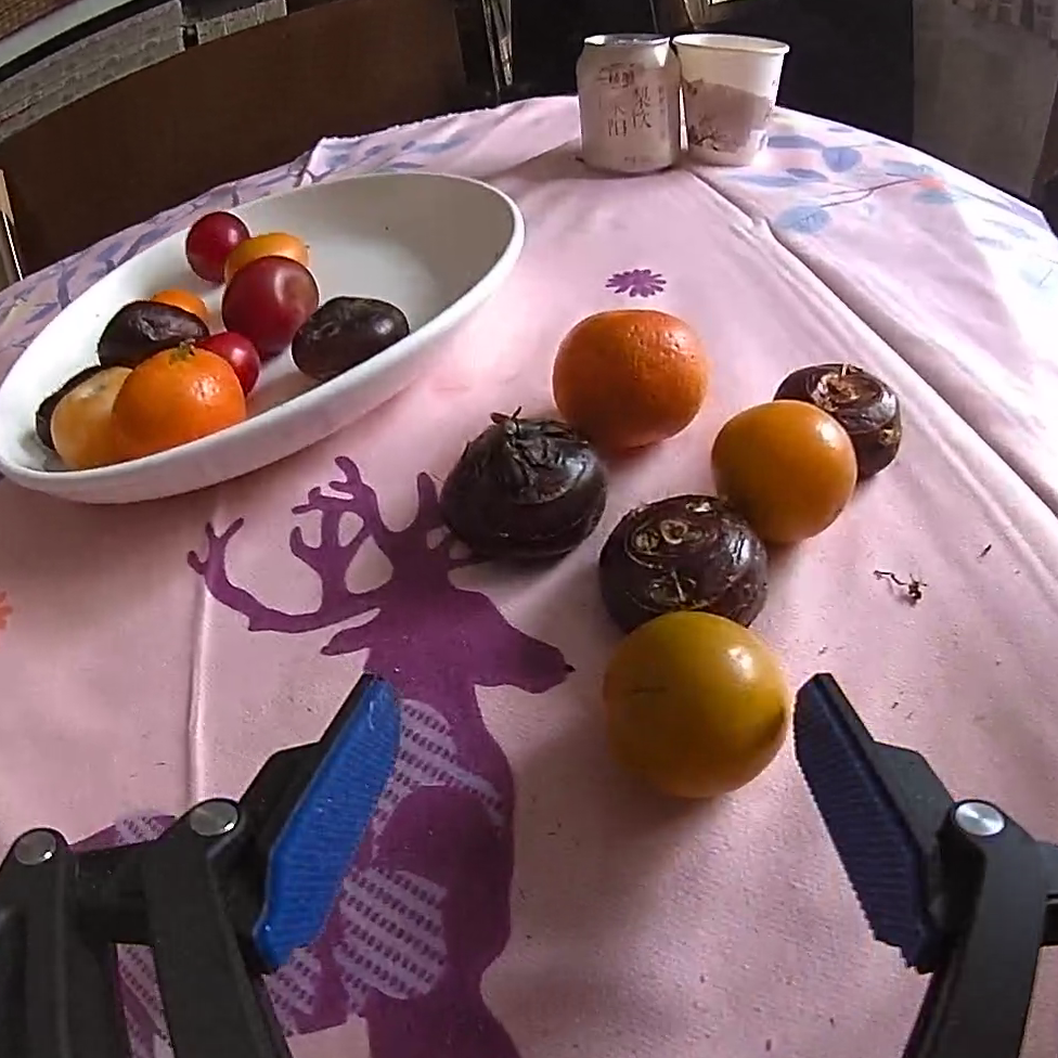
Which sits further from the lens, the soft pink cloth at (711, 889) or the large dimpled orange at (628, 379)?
The large dimpled orange
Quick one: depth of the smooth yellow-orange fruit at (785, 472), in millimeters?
159 mm
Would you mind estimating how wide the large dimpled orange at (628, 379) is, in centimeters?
4.7 cm
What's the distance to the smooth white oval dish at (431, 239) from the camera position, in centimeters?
30.3 cm
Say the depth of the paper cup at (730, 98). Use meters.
0.350 m
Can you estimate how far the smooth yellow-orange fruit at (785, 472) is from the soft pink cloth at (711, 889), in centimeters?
9.8 cm
